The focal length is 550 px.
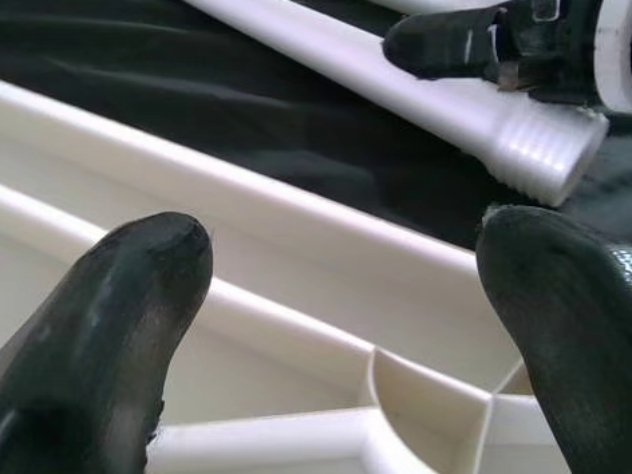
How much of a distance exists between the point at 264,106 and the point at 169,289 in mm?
264

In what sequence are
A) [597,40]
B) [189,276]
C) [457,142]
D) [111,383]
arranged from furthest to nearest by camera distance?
[457,142] → [597,40] → [189,276] → [111,383]

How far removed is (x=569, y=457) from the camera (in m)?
0.076

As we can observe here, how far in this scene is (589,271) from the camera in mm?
72

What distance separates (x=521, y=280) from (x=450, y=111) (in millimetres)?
196

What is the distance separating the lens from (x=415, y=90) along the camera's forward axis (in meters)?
0.278

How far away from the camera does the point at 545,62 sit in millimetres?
218

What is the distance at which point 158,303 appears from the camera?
0.243 ft

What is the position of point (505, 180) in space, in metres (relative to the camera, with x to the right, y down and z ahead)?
(0.093, -0.028, 0.268)

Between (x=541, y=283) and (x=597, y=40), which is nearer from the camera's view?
(x=541, y=283)

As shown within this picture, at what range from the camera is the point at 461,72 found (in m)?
0.240

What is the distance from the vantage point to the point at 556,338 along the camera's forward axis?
0.079m

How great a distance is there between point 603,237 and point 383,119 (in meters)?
0.260

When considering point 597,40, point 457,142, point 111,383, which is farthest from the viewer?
point 457,142

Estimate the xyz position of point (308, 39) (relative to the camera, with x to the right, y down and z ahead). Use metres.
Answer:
(-0.004, -0.120, 0.324)

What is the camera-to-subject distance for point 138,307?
6.7 cm

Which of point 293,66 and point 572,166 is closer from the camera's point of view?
point 572,166

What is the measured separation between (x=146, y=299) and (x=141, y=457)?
22 mm

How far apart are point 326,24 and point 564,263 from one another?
279mm

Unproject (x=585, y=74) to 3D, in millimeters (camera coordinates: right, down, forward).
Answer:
(105, -64, 212)

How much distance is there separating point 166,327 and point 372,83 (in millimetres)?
243

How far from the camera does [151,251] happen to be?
78 mm

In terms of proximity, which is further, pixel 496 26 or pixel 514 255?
pixel 496 26
